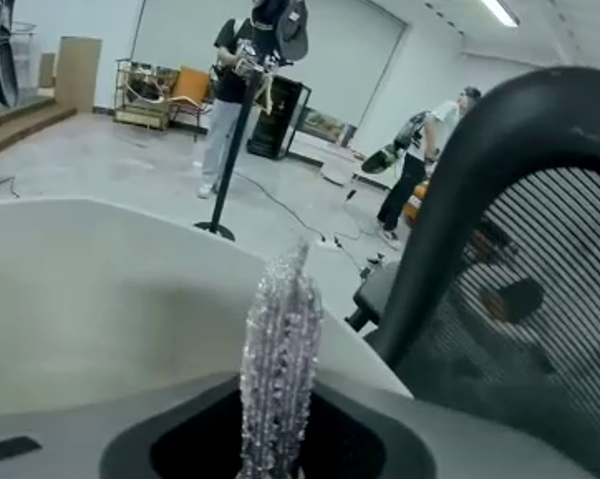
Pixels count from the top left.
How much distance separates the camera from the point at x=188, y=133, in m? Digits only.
2.95

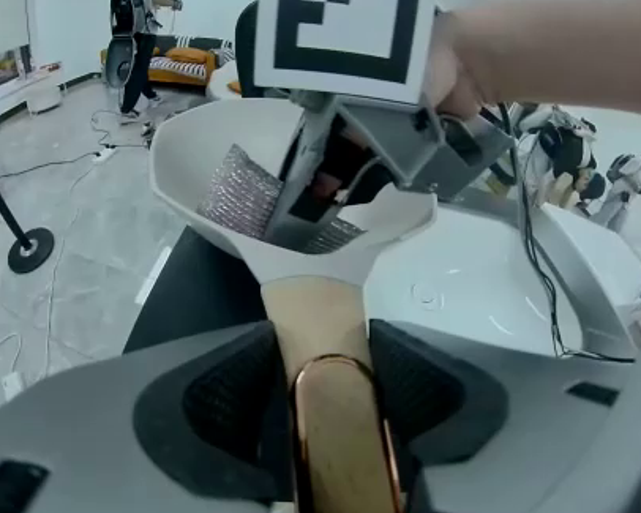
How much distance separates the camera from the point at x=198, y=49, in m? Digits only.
1.98

